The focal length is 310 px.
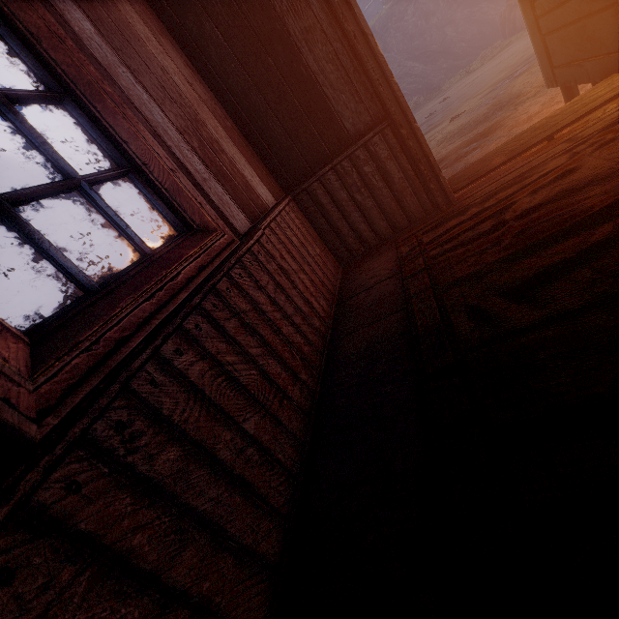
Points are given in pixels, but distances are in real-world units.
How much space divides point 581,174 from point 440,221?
2.77 feet

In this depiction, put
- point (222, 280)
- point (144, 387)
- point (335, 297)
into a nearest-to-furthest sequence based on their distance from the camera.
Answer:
point (144, 387) < point (222, 280) < point (335, 297)

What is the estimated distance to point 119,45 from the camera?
5.56 ft

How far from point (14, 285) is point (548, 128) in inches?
1570

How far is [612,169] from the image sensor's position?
156 centimetres

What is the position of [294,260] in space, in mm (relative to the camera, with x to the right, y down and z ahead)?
(-107, -348, 2207)

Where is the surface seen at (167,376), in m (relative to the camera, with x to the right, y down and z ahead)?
(-0.46, 0.22, 1.01)

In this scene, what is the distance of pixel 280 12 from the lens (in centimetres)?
212

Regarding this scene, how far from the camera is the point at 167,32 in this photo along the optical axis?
2.28m

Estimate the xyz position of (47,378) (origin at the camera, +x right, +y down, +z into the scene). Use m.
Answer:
(-0.60, 0.16, 0.71)

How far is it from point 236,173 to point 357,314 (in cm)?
129

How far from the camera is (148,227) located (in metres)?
27.6

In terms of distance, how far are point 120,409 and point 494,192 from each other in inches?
99.2

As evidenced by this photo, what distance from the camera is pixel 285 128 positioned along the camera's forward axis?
8.16 feet

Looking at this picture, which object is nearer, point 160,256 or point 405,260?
point 160,256

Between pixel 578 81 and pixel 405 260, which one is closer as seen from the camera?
pixel 405 260

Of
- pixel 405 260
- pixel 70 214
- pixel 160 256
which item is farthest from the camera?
pixel 70 214

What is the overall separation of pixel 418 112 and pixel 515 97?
15.1 metres

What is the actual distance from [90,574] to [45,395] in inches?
15.5

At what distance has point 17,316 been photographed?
2795cm

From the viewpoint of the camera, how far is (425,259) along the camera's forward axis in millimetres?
2066

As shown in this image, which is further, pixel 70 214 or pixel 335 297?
pixel 70 214

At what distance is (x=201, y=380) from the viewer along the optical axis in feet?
3.64
